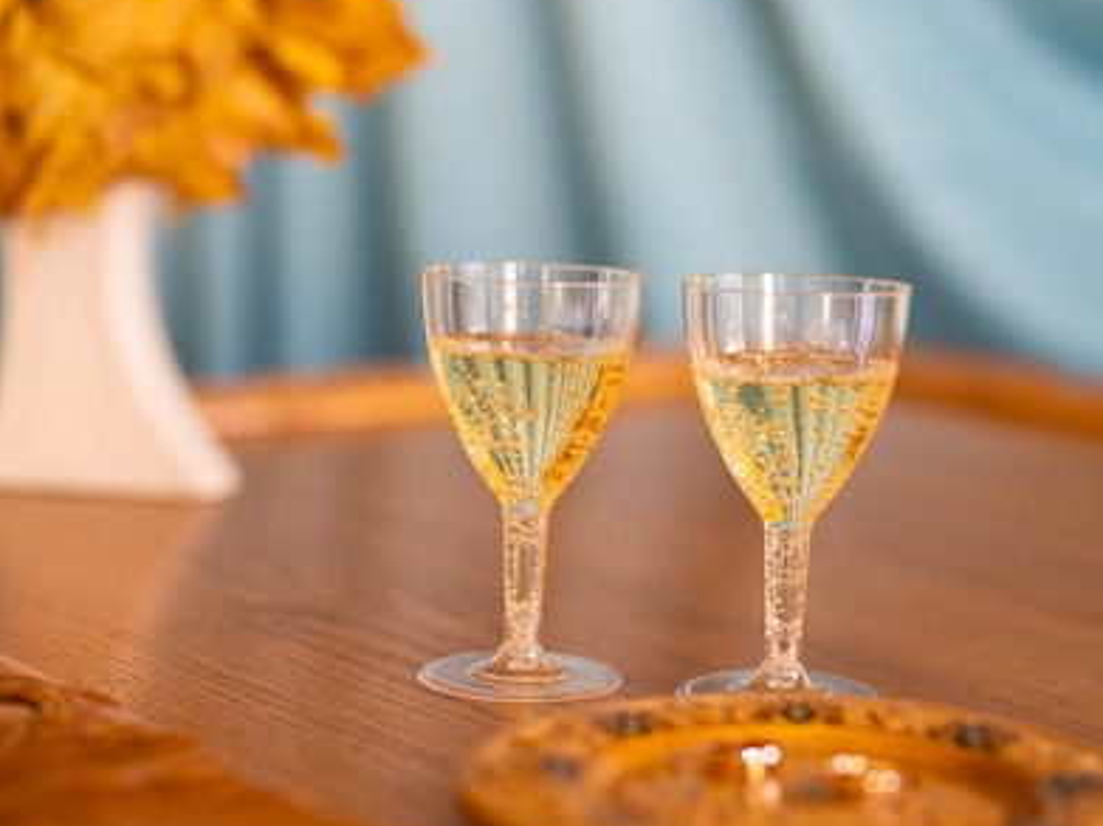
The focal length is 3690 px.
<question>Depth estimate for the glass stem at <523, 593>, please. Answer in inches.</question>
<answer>45.5</answer>
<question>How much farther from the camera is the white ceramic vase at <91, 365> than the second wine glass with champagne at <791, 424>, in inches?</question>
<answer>14.2</answer>
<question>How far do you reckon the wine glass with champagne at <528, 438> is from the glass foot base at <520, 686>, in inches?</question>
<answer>3.0</answer>
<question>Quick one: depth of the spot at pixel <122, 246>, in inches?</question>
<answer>57.7</answer>
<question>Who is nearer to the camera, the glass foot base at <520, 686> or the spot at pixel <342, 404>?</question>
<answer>glass foot base at <520, 686></answer>
